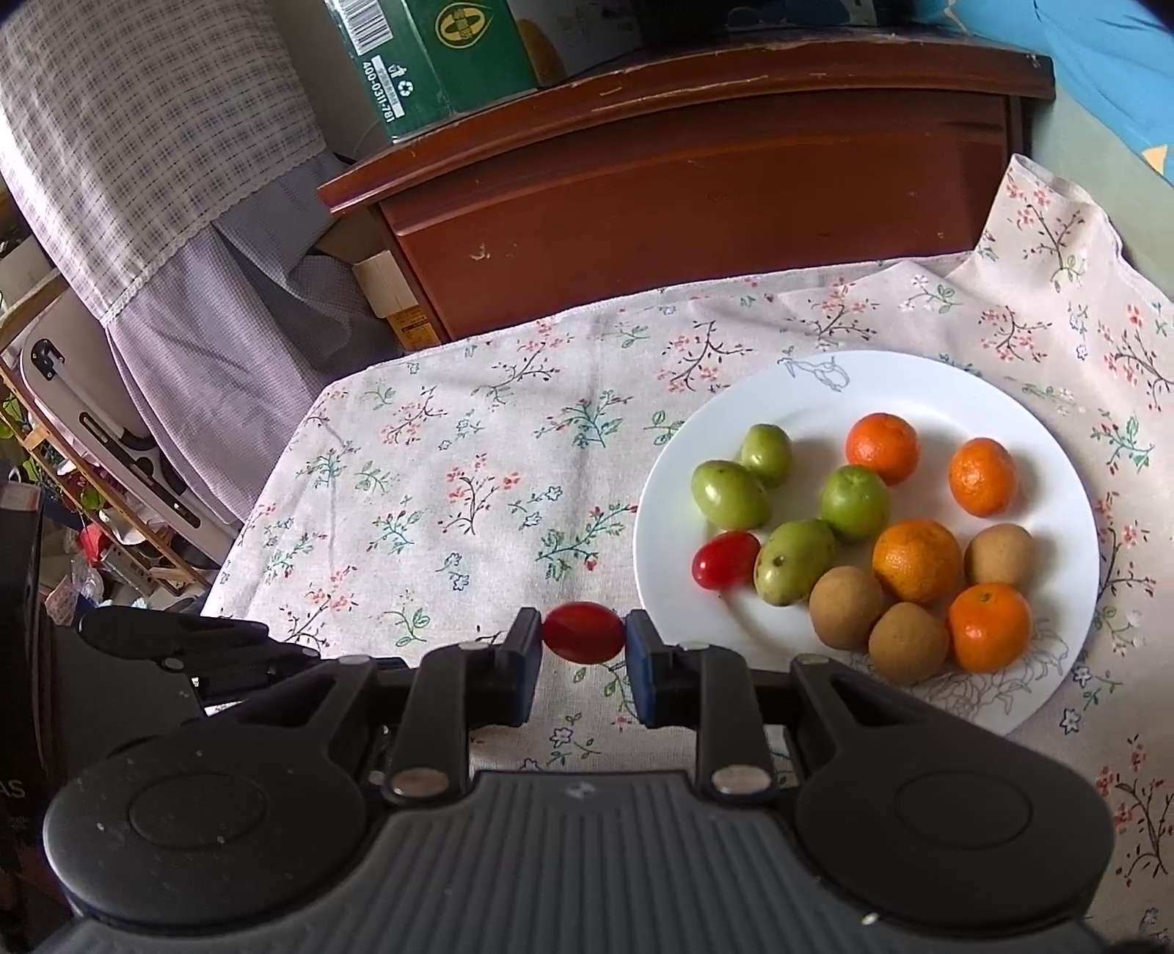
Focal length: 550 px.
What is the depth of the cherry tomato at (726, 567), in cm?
21.2
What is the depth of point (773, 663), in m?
0.18
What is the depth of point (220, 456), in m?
0.59
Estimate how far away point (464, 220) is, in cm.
33.9
